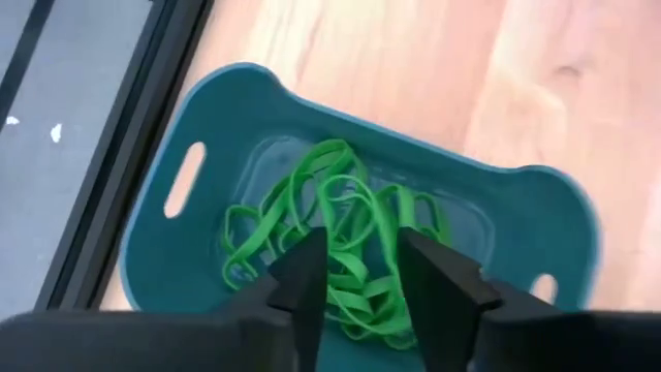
In which lateral direction, left or right, does the teal basket at [517, 210] sit relative to the gripper?
Answer: Right
Question for the scene: gripper goes 1.7 inches ahead in its facing direction — is the teal basket at [517, 210] still beyond it? Reply YES or NO.
Answer: NO
